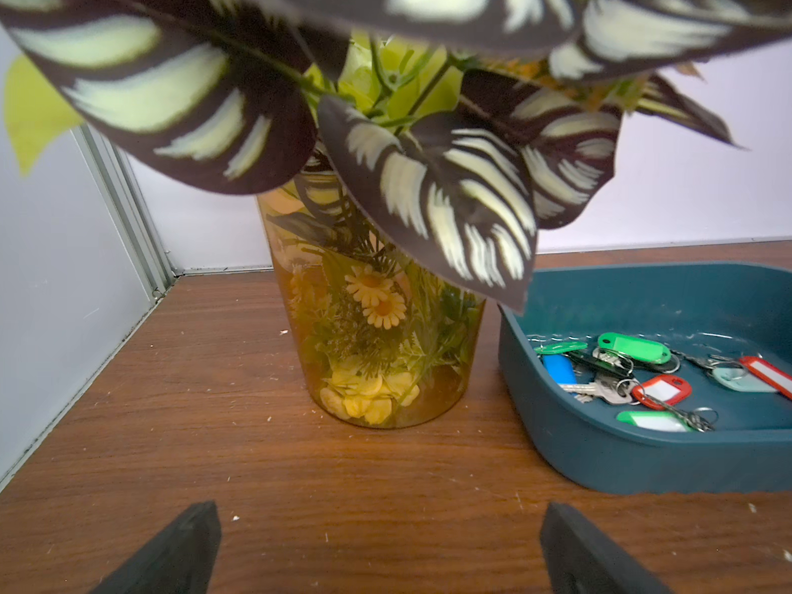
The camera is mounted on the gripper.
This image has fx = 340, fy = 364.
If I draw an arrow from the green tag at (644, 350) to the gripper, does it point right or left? left
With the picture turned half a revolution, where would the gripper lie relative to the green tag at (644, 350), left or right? right
